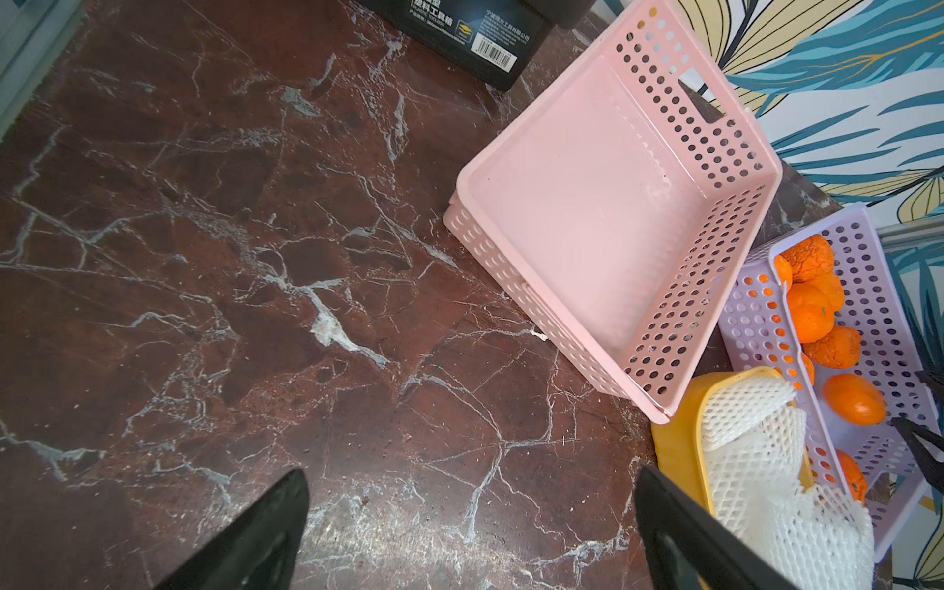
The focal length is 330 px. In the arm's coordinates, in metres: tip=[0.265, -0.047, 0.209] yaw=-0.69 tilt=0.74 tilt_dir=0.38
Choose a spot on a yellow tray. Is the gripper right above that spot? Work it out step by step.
Yellow tray: pixel (676, 437)
Going straight down, the gripper lands at: (374, 398)
Gap right in the image ≈ 0.289 m
Gap up in the image ≈ -0.043 m
Image right, in the arm's axes = (cos(yaw), sin(yaw)) = (cos(-0.69), sin(-0.69)) = (0.771, -0.637)
Image up, in the arm's axes = (-sin(yaw), cos(yaw)) = (0.637, 0.771)
Move = gap right · image right + gap up · image up = 0.289 · (0.771, -0.637) + (-0.043) · (0.637, 0.771) = (0.195, -0.217) m
Goal = tip + move = (0.265, -0.047) + (0.195, -0.217) = (0.460, -0.264) m
Length of the move = √(0.195² + (-0.217)²) = 0.292 m
Lined up (within 0.02 m)? 0.292 ≥ 0.02, so no
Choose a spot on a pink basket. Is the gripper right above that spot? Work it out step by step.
Pink basket: pixel (607, 210)
Going straight down, the gripper lands at: (374, 398)
Gap right in the image ≈ 0.254 m
Gap up in the image ≈ 0.189 m
Image right, in the arm's axes = (cos(yaw), sin(yaw)) = (cos(-0.69), sin(-0.69)) = (0.771, -0.637)
Image up, in the arm's axes = (-sin(yaw), cos(yaw)) = (0.637, 0.771)
Move = gap right · image right + gap up · image up = 0.254 · (0.771, -0.637) + 0.189 · (0.637, 0.771) = (0.316, -0.016) m
Goal = tip + move = (0.265, -0.047) + (0.316, -0.016) = (0.581, -0.063) m
Length of the move = √(0.316² + (-0.016)²) = 0.316 m
Lined up (within 0.02 m)? 0.316 ≥ 0.02, so no
